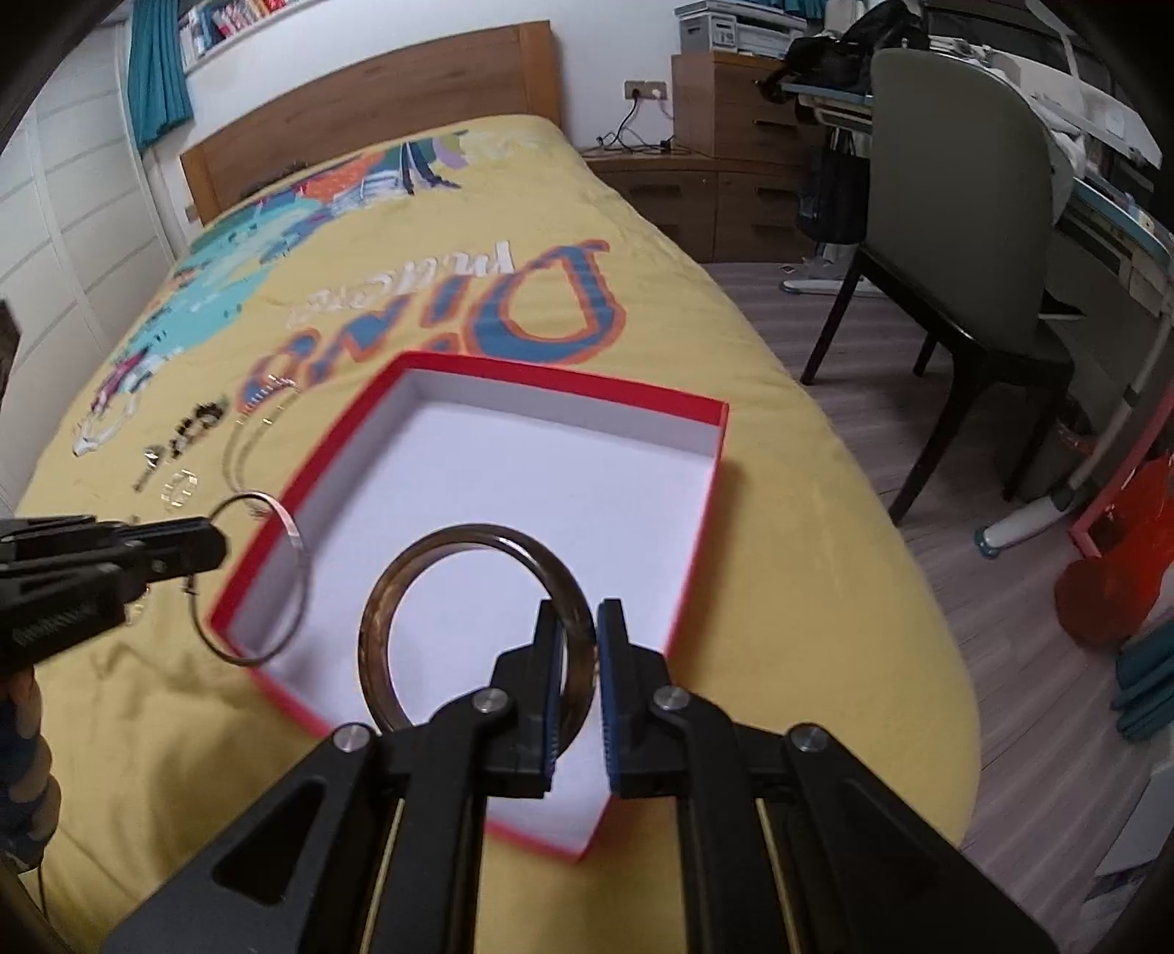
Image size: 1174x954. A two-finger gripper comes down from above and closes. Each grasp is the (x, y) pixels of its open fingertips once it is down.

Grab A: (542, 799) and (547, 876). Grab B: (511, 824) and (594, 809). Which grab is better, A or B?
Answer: A

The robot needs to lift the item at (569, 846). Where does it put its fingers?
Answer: [[550, 799], [562, 879]]

